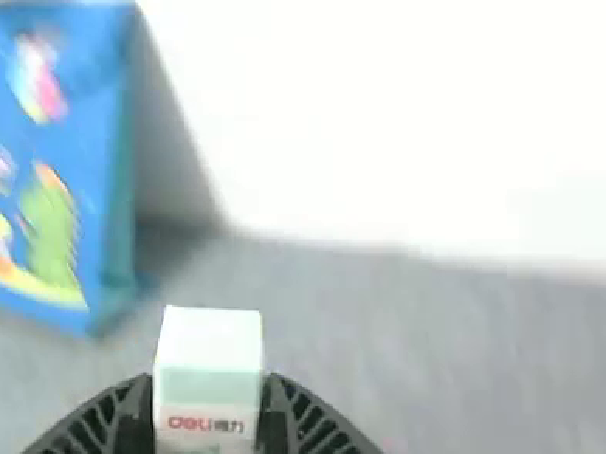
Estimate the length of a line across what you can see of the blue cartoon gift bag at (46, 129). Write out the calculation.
Actual span: about 27.2 cm
Edge pixels: (46, 0), (46, 319)
Apparent span = 319 - 0 = 319 px
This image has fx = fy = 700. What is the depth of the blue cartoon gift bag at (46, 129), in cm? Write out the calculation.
Distance from the camera = focal length * actual span / apparent span = 700 * 27.2 / 319 = 59.7 cm
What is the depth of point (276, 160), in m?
0.575
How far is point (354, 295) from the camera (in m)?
0.533
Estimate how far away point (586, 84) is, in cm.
40.6
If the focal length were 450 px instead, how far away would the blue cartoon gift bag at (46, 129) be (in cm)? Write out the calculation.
Distance from the camera = focal length * actual span / apparent span = 450 * 27.2 / 319 = 38.4 cm
